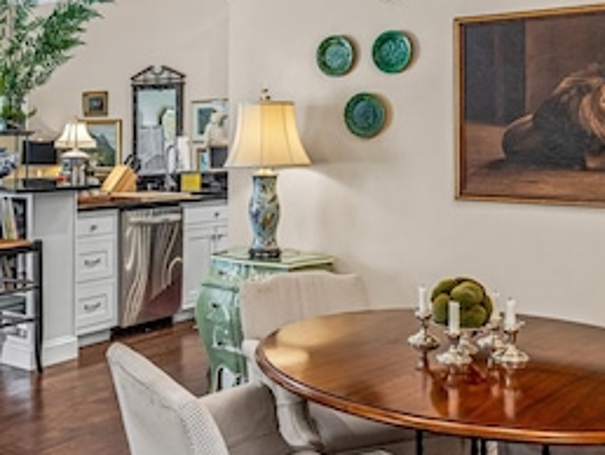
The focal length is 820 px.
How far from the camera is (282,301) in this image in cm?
290

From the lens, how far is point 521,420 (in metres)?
1.81

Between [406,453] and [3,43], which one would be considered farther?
[3,43]

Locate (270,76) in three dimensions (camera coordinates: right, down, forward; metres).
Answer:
(-0.17, -0.78, 4.13)

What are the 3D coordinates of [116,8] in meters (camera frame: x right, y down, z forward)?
(-1.96, -2.29, 8.17)

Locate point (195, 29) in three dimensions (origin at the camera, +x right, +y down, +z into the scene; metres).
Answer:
(-1.04, -1.92, 7.65)

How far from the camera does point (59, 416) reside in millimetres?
4017

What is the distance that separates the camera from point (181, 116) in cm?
777

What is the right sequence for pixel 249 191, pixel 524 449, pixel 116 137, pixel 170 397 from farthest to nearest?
pixel 116 137, pixel 249 191, pixel 524 449, pixel 170 397

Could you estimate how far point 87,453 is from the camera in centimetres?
359

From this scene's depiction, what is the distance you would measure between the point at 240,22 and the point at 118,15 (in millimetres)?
4434

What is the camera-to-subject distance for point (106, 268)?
5375 millimetres

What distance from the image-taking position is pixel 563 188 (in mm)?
3377

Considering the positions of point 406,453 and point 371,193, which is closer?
point 406,453

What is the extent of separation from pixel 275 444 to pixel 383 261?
5.19ft

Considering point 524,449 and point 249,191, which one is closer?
point 524,449

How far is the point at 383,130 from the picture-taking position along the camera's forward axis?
150 inches

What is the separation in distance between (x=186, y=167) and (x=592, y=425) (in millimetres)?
5957

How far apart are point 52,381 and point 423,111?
252cm

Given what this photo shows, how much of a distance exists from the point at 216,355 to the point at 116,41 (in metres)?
5.30

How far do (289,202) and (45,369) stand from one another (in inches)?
72.0

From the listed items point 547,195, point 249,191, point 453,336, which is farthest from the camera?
point 249,191

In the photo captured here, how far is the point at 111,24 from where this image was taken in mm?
8206
